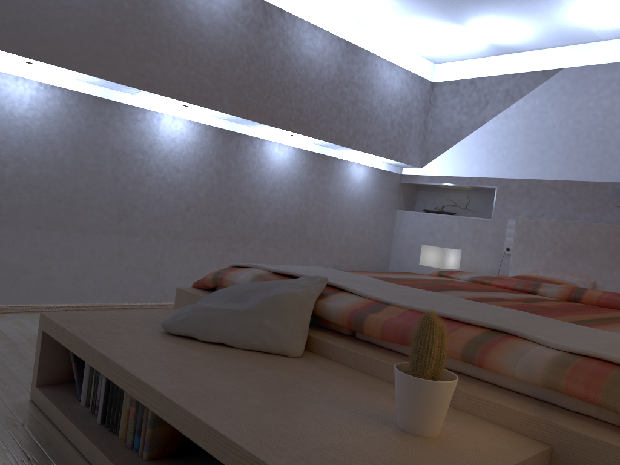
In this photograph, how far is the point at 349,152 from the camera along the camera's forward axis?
15.4ft

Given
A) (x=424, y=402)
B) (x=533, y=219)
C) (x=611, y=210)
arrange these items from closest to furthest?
1. (x=424, y=402)
2. (x=611, y=210)
3. (x=533, y=219)

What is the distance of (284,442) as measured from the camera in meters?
1.05

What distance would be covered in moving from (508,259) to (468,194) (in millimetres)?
890

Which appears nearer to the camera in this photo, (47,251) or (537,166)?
(47,251)

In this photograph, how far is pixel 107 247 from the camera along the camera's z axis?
11.1 ft

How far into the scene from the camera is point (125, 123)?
337 centimetres

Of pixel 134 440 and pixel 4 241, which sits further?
pixel 4 241

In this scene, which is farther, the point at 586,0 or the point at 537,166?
the point at 537,166

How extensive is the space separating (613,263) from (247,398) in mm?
3438

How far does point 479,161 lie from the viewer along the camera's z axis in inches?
187

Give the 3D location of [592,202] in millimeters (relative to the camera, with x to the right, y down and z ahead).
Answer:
(2129, -226, 4047)

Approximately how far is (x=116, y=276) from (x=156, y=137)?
93 centimetres

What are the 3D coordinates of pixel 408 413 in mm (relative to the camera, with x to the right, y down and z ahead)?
(217, 398, 1180)

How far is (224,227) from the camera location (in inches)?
156

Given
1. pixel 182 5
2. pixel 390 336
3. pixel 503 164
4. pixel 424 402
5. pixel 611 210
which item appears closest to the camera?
pixel 424 402

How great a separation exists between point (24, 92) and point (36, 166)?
406mm

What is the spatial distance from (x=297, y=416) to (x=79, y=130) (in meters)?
2.60

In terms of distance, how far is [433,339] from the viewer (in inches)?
46.2

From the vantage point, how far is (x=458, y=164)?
4891 millimetres

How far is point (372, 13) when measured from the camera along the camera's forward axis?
414 cm

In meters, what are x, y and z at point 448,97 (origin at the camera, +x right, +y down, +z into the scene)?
(1.30, -1.27, 5.02)

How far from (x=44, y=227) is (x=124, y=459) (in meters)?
2.09
